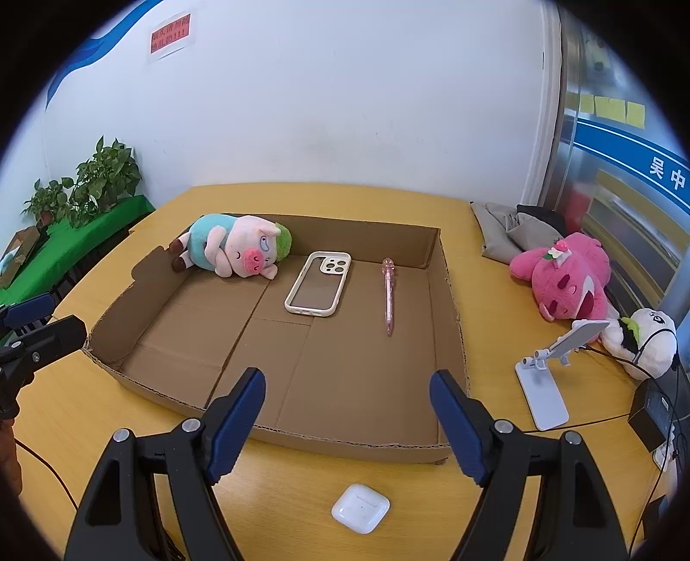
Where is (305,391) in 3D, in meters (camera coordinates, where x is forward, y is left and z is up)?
(0.273, 0.046, -0.102)

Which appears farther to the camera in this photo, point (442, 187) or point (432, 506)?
point (442, 187)

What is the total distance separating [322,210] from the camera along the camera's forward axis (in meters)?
0.650

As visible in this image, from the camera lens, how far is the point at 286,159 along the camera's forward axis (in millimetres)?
804

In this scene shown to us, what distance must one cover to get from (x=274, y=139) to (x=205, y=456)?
93.5 cm

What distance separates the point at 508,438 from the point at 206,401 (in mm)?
290

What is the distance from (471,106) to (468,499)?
36.86 inches

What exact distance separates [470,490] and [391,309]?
25.6 centimetres

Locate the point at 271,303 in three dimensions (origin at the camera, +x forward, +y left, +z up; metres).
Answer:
(0.377, 0.113, -0.008)

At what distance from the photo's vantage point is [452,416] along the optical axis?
0.088 meters

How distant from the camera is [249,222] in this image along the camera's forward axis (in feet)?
1.261

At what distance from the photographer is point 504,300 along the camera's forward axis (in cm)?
41.0

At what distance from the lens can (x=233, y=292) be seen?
0.391m

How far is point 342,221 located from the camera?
1.377 ft

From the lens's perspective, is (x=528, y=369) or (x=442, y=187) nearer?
(x=528, y=369)

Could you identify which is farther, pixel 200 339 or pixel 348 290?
pixel 348 290

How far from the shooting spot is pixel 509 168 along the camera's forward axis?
70.2cm
